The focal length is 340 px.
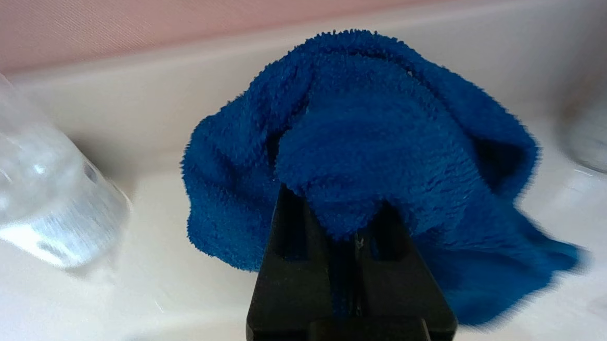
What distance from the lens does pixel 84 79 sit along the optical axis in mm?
234

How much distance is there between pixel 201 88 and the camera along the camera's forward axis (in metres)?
0.24

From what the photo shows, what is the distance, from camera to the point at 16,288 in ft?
0.97

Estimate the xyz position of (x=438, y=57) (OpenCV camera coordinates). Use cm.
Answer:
(9.5, -7.9, 23.9)

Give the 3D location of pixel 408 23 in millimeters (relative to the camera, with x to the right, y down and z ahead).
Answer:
(69, -97, 224)

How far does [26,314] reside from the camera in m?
0.28

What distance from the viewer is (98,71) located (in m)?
0.23

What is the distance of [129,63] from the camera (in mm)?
230

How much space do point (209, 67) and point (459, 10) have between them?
0.17 meters

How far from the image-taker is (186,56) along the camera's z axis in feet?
0.76

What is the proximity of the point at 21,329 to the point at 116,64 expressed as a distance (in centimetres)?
23.5

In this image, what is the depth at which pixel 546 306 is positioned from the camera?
0.737ft

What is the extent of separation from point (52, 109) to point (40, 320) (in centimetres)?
17.8

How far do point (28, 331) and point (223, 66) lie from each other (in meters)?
0.27
